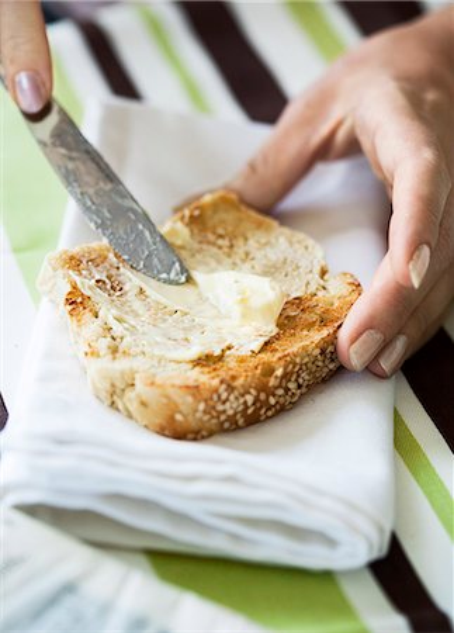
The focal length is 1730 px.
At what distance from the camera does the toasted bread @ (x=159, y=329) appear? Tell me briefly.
626mm, roughly.
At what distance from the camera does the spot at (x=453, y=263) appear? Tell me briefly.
675mm, roughly.
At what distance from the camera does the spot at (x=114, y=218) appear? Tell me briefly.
665mm, roughly.
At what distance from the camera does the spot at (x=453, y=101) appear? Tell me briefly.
726mm, roughly.
